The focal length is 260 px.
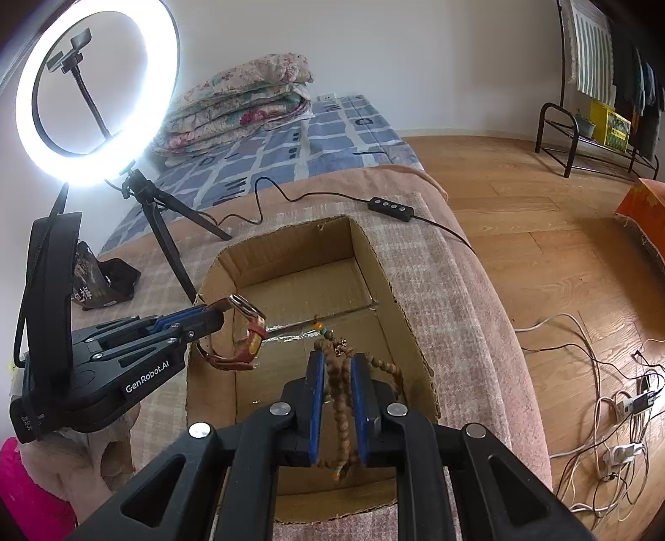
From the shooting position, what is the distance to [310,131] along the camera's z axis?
30.29 inches

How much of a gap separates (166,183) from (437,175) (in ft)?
3.705

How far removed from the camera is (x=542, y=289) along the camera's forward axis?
0.571 m

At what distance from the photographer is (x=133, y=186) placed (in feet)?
0.839

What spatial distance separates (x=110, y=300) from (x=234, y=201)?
319mm

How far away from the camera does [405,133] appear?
1397 millimetres

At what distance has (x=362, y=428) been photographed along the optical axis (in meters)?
0.069

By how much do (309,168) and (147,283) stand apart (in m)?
0.415

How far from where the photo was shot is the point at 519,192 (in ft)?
2.906

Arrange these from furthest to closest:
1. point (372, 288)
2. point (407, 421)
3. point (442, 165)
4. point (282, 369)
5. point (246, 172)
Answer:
point (442, 165), point (246, 172), point (372, 288), point (282, 369), point (407, 421)

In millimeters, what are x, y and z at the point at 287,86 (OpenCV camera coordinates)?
(-169, -701, 792)

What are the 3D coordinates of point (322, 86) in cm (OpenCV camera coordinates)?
(-5.7, -103.5, 119.1)

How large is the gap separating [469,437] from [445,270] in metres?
0.237

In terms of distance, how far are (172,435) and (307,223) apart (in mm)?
278

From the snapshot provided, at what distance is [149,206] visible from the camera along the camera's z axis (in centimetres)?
27.7

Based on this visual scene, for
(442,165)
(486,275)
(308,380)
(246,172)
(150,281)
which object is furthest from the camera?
(442,165)

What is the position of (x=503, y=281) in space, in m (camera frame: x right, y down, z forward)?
(0.481, 0.022, 0.619)

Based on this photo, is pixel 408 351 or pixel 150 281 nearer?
pixel 408 351

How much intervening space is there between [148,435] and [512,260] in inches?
36.31

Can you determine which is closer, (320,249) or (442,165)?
(320,249)

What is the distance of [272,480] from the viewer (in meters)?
0.048

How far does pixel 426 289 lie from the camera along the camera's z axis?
26.3 cm

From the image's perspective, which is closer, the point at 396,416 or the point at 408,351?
the point at 396,416
